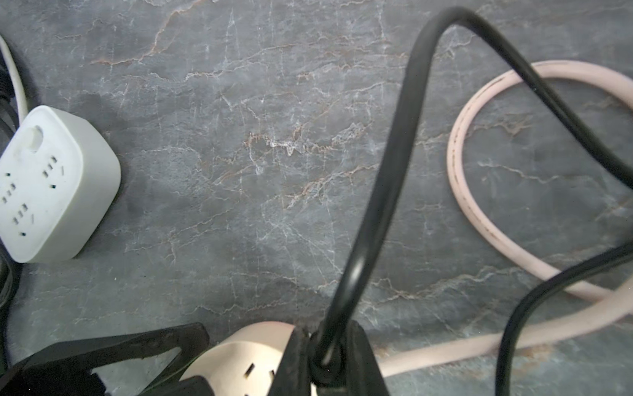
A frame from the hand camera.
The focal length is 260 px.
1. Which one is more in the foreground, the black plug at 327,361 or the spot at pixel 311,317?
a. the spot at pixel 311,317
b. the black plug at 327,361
b. the black plug at 327,361
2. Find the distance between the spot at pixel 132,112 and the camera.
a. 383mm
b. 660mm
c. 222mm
c. 222mm
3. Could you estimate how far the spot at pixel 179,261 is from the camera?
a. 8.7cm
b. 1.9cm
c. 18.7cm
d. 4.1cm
c. 18.7cm
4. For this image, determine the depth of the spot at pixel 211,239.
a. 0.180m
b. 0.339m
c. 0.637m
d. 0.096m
a. 0.180m
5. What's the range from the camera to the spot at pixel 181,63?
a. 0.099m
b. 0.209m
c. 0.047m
b. 0.209m
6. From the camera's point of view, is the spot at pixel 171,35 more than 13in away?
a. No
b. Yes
a. No
